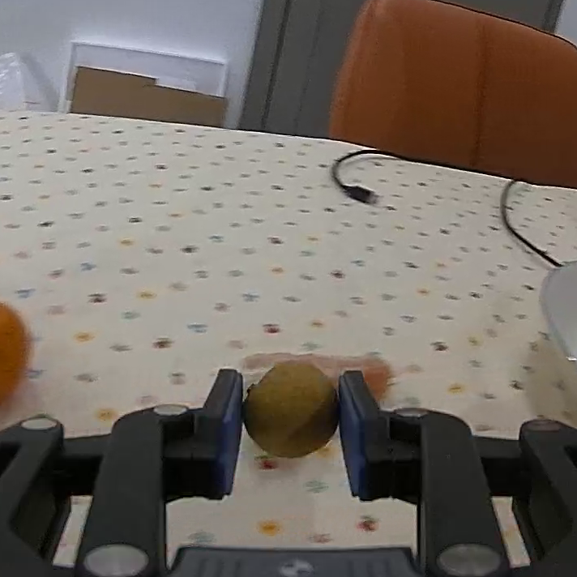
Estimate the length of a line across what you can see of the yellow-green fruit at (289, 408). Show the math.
Physical size ≈ 2.2 cm
Opposite edges: (261, 380), (324, 443)
Size in the image = √((324 − 261)² + (443 − 380)²) = 89 px
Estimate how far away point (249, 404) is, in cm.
13.9
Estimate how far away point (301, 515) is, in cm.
20.4
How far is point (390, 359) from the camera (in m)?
0.298
